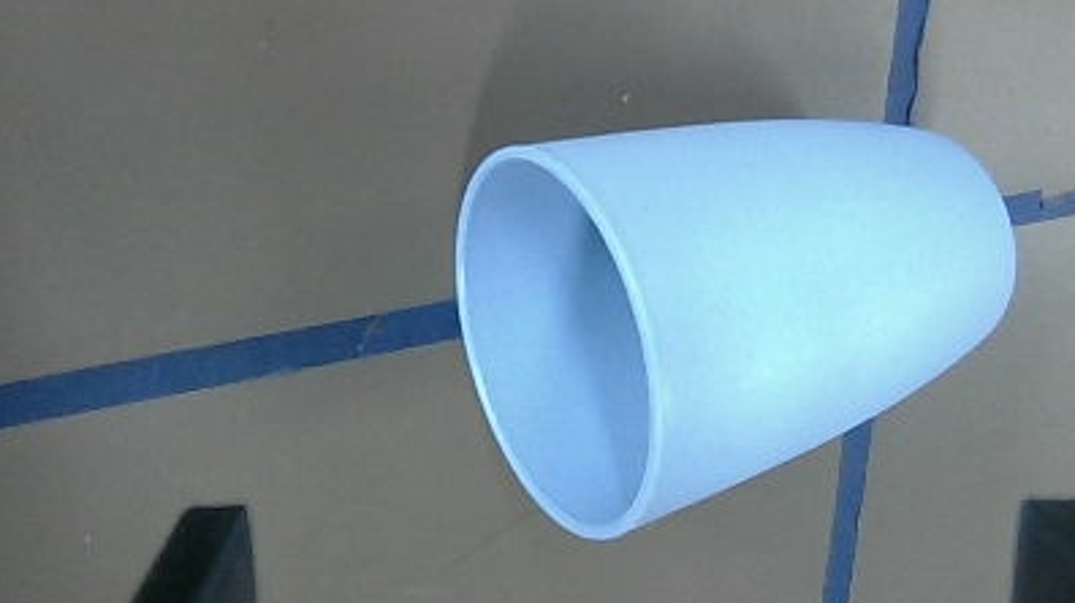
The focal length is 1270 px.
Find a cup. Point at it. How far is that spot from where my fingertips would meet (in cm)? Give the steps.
Where the fingertips would meet: at (632, 532), depth ≈ 15.9 cm
Cup: at (690, 302), depth ≈ 22.2 cm
Ahead = object depth - fingertip depth = 22.2 - 15.9 = 6.3 cm
Right of the fingertips ≈ 1.5 cm
Down from the fingertips ≈ -2.5 cm
Distance = sqrt(ahead^2 + right^2 + down^2) = sqrt(6.3^2 + 1.5^2 + (-2.5)^2) = 6.9 cm
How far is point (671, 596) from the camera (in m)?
0.349
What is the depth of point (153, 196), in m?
0.249
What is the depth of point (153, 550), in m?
0.277
